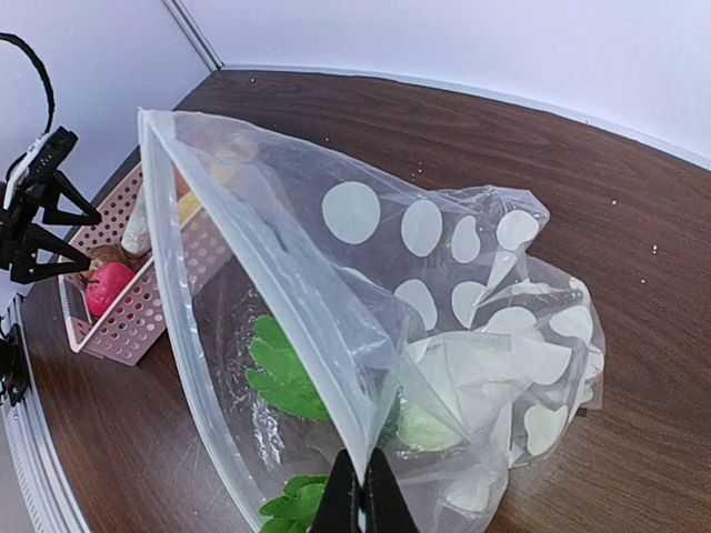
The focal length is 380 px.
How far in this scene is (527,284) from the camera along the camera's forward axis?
29.3 centimetres

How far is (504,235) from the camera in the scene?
1.044 ft

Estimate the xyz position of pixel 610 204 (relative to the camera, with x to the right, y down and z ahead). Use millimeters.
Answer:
(230, -55, 292)

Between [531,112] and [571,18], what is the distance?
0.402 ft

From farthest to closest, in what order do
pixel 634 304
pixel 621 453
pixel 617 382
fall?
pixel 634 304
pixel 617 382
pixel 621 453

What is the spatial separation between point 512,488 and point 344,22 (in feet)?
1.919

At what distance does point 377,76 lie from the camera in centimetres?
51.0

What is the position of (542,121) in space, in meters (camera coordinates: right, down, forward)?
(0.203, -0.159, 0.366)

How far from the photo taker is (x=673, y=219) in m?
0.262

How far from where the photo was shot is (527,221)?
0.314 meters

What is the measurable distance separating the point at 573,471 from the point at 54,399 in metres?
0.631

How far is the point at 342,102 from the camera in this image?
19.58 inches

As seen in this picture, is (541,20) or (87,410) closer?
(541,20)

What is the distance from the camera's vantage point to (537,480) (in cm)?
21.1

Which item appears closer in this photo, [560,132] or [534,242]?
[534,242]

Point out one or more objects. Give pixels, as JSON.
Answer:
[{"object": "zip-top bag", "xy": [444, 257]}]

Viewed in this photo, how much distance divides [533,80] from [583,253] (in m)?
0.227

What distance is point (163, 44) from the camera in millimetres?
678
